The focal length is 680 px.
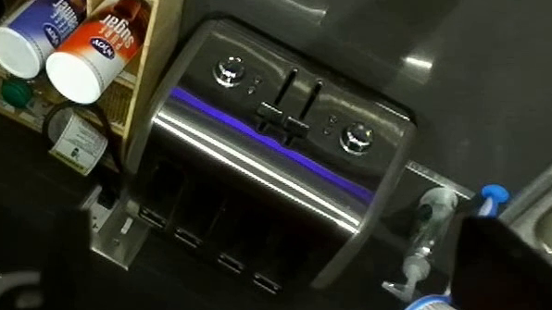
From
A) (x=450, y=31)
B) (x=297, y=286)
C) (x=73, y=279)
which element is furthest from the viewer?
(x=297, y=286)

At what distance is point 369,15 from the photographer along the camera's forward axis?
2.640 feet

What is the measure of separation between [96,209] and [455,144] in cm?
50.2

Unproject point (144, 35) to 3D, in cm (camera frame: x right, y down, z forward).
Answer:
(-16.8, -15.3, 85.4)

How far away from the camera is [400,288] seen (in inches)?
35.68

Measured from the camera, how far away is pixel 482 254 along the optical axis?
6.27 inches

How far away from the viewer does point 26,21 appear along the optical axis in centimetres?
78.8

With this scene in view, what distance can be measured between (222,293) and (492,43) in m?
0.48

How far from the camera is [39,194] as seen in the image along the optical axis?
997mm

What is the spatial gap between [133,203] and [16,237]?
0.616ft

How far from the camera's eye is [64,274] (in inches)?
4.75

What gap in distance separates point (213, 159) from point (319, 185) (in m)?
0.12

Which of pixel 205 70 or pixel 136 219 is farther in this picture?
pixel 136 219

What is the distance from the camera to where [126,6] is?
839mm

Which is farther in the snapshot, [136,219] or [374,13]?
[136,219]

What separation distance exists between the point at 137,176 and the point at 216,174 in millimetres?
133

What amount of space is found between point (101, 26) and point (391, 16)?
336 millimetres

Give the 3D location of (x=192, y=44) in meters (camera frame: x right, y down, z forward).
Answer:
(-0.107, -0.140, 0.857)

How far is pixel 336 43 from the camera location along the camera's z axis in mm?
848

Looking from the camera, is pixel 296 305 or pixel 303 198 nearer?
pixel 303 198

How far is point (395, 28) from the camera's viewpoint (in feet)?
2.64

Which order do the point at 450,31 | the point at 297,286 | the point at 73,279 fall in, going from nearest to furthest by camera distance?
the point at 73,279, the point at 450,31, the point at 297,286

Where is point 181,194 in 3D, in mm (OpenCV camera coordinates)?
(-122, 52, 874)
